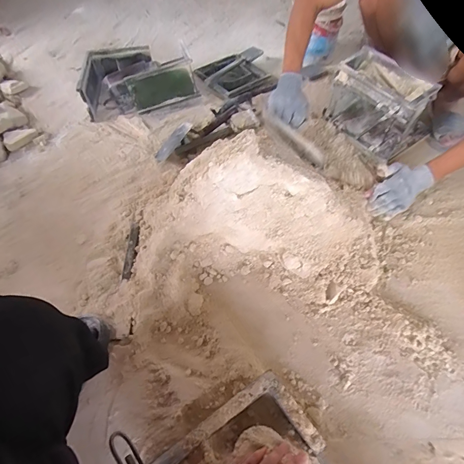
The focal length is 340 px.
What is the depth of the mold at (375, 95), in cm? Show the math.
Edge pixels: (332, 80), (429, 132)
Physical span ≈ 29.4 cm
Apparent span = √((429 - 332)² + (132 - 80)²) = 110 px
Distance from the camera = focal length × physical span / apparent span = 340 × 29.4 / 110 = 90.9 cm
